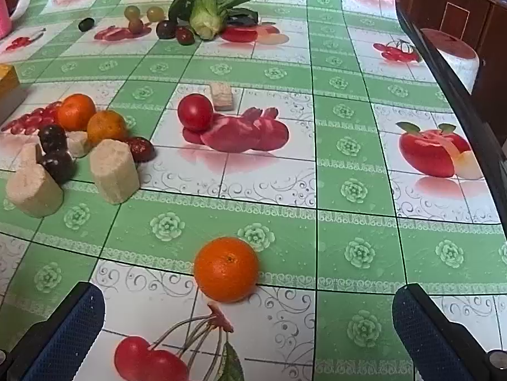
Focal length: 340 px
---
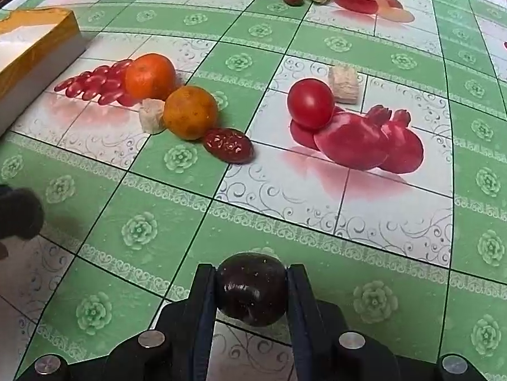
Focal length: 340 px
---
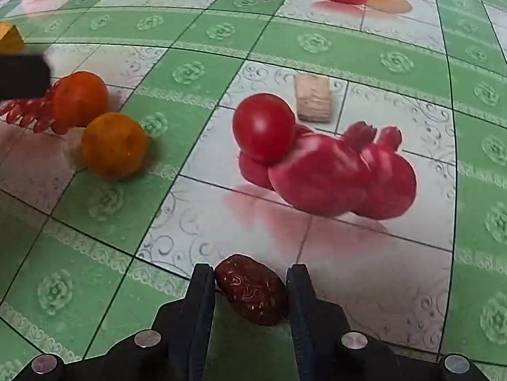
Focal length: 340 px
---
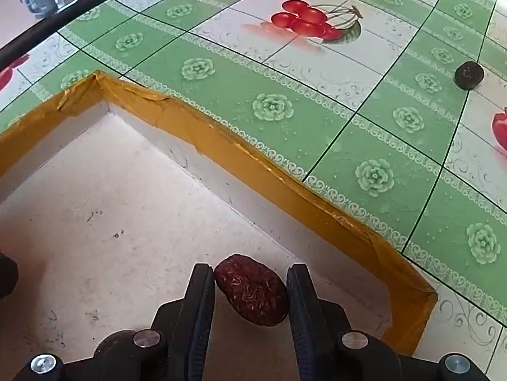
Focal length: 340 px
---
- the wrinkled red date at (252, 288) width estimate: 2.0 cm.
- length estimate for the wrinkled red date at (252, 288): 3.0 cm.
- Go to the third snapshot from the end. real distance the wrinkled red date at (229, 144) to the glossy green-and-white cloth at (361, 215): 8.1 cm.
